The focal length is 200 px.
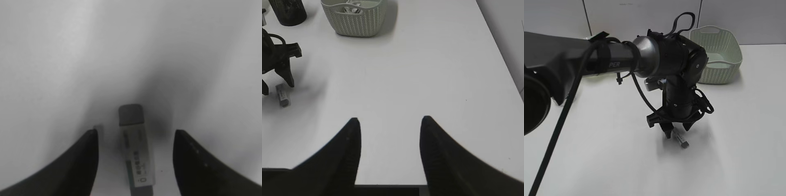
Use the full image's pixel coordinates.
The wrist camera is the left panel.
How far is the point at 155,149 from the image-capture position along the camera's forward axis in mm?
122

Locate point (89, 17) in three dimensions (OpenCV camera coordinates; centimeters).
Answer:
(-2.0, -3.5, 9.5)

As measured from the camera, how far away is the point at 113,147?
0.389 ft

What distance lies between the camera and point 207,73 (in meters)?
0.107

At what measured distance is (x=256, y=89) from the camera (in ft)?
0.369

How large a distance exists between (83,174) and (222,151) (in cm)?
8.3

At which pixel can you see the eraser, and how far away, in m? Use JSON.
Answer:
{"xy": [135, 155], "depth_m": 0.110}

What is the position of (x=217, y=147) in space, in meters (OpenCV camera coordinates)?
(0.052, 0.034, 0.123)

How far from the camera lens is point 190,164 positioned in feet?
0.297

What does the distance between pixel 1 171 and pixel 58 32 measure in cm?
8.9

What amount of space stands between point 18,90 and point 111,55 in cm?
5.1

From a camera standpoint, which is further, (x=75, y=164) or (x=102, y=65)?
(x=102, y=65)

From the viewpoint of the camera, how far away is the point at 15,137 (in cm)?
11.2

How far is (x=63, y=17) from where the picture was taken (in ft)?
0.310

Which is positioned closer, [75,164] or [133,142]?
[75,164]

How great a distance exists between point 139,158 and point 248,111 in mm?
68

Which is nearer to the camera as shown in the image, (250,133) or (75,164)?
(75,164)

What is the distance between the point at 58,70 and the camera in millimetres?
102
